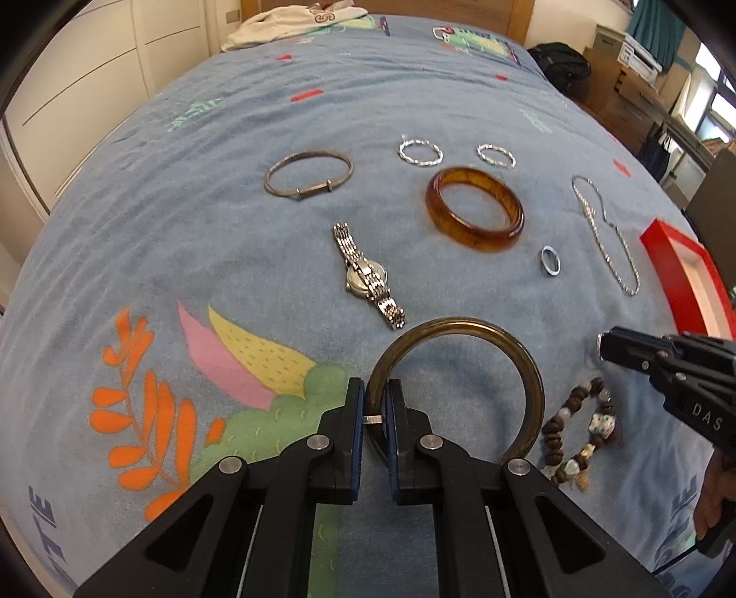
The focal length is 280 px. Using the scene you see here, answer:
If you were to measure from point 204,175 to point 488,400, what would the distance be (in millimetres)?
270

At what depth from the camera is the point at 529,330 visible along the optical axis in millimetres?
148

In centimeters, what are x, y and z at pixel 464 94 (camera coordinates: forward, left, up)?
(32.9, -14.2, 34.3)

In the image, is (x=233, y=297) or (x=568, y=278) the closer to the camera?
(x=233, y=297)

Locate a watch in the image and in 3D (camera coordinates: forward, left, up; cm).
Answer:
[368, 276], at (15.5, 0.3, 2.0)

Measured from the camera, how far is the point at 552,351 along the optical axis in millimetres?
143

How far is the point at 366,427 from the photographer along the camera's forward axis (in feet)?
0.37

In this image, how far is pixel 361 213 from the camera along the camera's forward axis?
0.18m

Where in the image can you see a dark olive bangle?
[460, 324]

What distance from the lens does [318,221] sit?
17.2 cm

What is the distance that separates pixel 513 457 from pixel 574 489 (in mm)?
61

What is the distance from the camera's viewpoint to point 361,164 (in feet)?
0.67

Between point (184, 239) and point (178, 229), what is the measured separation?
0.02 metres

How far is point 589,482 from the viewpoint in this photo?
107 millimetres

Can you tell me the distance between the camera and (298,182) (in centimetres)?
19.0

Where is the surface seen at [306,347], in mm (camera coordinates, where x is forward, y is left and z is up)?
(136, 33, -17)

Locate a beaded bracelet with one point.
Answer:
(552, 437)

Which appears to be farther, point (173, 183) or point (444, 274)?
point (173, 183)

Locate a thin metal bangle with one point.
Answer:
(313, 189)

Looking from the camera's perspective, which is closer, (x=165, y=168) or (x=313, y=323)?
(x=313, y=323)

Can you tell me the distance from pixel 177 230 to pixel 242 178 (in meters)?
0.07
